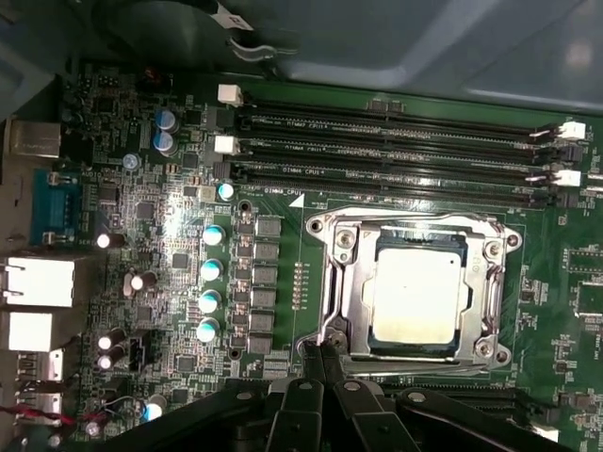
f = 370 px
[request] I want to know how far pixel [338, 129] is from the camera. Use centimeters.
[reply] about 17.0 centimeters
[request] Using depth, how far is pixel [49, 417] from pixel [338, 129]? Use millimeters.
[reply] about 158 millimeters
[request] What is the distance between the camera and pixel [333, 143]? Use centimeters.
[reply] about 16.9 centimeters
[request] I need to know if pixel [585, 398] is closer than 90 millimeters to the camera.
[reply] no
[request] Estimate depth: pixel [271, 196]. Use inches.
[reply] about 6.7 inches
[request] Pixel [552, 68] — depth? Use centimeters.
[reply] about 13.9 centimeters
